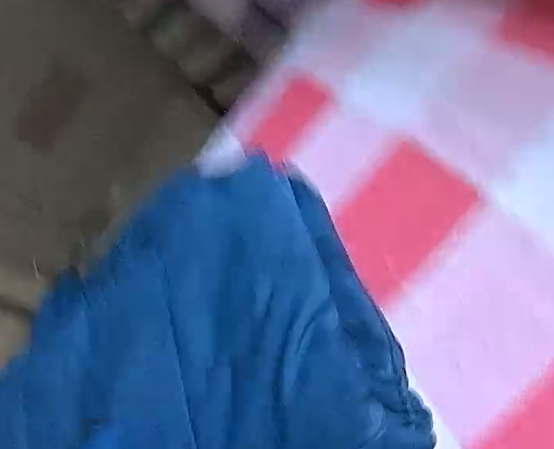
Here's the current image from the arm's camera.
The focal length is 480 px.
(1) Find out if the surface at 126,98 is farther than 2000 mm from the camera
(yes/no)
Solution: no
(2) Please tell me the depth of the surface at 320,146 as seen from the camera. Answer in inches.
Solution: I'd say 9.1 in.
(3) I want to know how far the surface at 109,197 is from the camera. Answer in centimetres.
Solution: Close to 94.8 cm.
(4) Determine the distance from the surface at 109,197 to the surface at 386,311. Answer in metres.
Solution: That's roughly 0.879 m.
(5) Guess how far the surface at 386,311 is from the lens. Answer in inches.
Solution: Looks like 6.2 in.
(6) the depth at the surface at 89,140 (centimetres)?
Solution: That's 95.6 cm.
